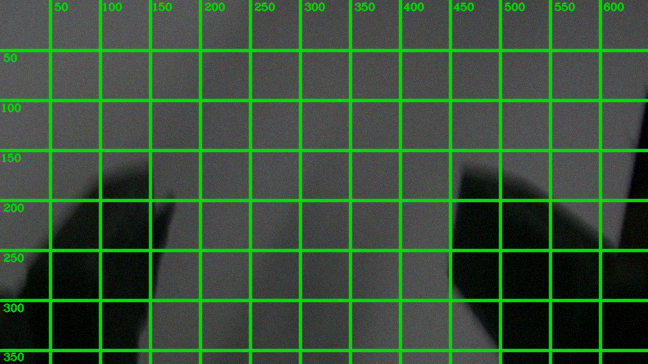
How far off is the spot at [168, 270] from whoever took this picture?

16.9 cm

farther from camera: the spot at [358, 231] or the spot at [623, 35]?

The spot at [623, 35]

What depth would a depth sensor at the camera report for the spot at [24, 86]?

18.6 cm

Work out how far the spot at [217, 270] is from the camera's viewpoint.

17.2 cm

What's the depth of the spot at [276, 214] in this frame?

18.2 cm

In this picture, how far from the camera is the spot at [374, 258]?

18.1 cm

